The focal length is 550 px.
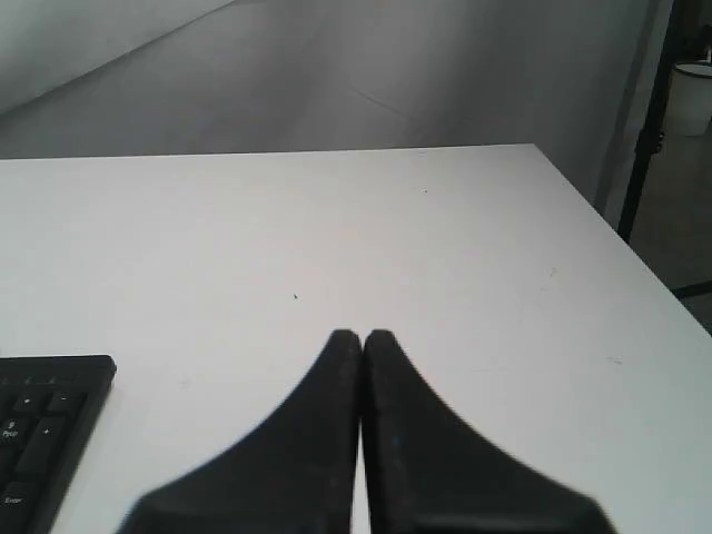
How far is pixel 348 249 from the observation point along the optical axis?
49.8 cm

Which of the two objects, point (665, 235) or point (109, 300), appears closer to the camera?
point (109, 300)

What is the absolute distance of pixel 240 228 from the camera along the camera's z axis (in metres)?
0.53

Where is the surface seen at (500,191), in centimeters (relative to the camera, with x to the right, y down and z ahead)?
(15.8, -5.9, 59.8)

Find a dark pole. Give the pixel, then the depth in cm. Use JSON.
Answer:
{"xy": [655, 134], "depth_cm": 90.3}

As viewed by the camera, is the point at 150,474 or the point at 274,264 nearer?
the point at 150,474

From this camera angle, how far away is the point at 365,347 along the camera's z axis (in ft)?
0.35

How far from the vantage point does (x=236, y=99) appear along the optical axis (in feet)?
2.83

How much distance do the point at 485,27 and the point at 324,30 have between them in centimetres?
24.6

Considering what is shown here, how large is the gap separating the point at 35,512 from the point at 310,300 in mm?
224

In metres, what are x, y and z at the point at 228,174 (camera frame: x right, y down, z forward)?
(-0.146, -0.083, 0.634)

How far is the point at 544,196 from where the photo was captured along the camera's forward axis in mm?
591

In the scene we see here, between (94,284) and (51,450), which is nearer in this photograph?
(51,450)

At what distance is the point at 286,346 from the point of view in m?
0.39

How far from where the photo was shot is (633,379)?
1.202 ft

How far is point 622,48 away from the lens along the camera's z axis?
0.89m

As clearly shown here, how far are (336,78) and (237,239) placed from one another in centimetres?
44.0

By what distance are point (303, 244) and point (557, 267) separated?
0.23 metres
